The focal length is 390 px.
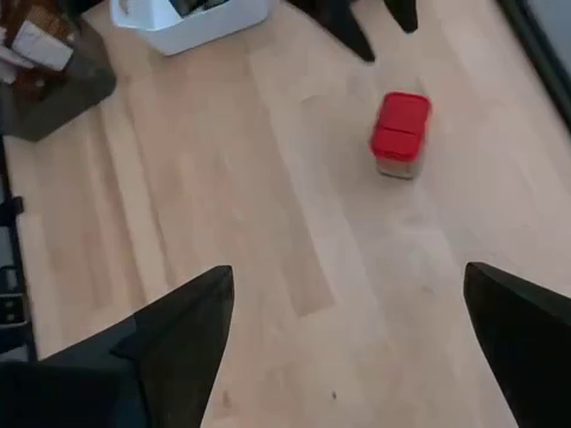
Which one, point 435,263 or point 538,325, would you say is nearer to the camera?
point 538,325

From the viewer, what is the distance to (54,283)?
1.836ft

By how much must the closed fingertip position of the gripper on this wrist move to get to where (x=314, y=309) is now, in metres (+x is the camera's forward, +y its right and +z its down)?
(0.331, 0.017, 0.091)

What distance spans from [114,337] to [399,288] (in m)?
0.385

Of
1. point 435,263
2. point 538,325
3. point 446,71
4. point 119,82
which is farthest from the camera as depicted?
point 119,82

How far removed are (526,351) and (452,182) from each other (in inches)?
14.60

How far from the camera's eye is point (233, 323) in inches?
18.36

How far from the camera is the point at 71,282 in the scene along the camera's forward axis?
1.806 ft

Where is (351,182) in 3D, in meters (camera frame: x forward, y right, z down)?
(0.451, 0.079, -0.037)

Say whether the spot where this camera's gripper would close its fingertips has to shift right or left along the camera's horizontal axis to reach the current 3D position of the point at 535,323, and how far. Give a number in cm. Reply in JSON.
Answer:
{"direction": "right", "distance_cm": 3.4}

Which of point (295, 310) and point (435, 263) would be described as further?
point (295, 310)

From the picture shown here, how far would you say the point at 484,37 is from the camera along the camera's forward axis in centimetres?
42.9

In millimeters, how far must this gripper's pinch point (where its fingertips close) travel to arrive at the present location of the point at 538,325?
49

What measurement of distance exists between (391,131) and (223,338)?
12.27 inches

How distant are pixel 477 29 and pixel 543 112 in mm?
125

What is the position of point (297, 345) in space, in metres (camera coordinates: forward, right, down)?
(0.438, 0.015, 0.151)

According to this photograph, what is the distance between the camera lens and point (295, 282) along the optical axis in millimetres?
452

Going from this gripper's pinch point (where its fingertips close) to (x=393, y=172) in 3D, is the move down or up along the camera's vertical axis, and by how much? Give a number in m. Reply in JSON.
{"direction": "up", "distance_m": 0.064}

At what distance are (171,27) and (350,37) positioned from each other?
1.203 feet

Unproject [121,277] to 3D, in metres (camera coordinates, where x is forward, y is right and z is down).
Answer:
(0.527, -0.219, 0.086)

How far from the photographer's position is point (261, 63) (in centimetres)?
51.6

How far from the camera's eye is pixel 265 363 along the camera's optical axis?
44.6cm

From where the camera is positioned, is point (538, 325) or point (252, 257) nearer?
point (538, 325)

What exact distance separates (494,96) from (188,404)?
1.494ft

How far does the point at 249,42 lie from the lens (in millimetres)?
527

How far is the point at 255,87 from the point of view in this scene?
0.512 m

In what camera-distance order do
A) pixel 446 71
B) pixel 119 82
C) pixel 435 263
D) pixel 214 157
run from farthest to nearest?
1. pixel 119 82
2. pixel 214 157
3. pixel 446 71
4. pixel 435 263
